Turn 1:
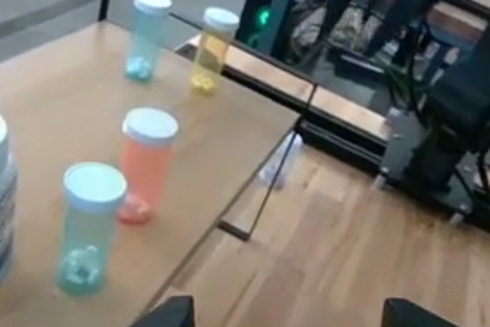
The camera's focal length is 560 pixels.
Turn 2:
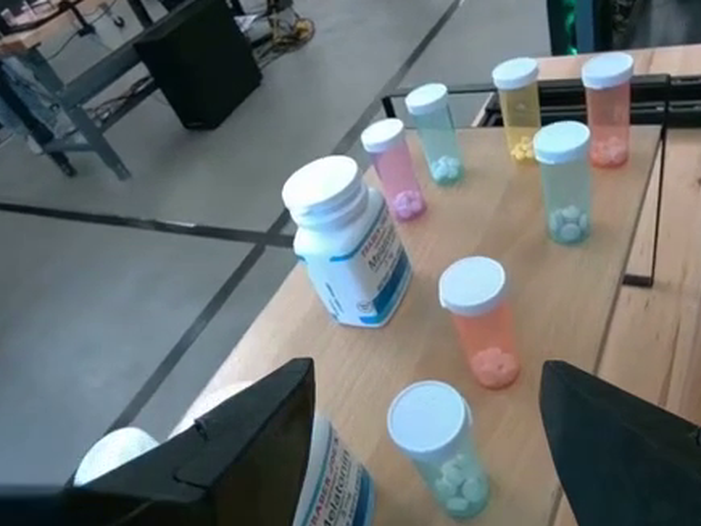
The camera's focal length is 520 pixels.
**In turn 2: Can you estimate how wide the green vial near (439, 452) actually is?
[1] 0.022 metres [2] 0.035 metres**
1

